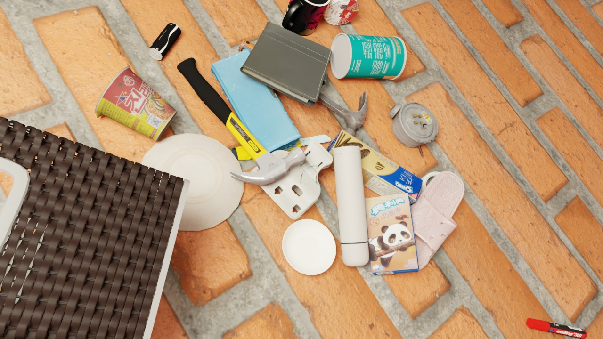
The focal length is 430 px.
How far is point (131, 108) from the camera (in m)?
0.718
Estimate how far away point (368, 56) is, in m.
0.946
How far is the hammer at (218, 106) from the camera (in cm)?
81.6
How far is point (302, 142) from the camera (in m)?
0.864
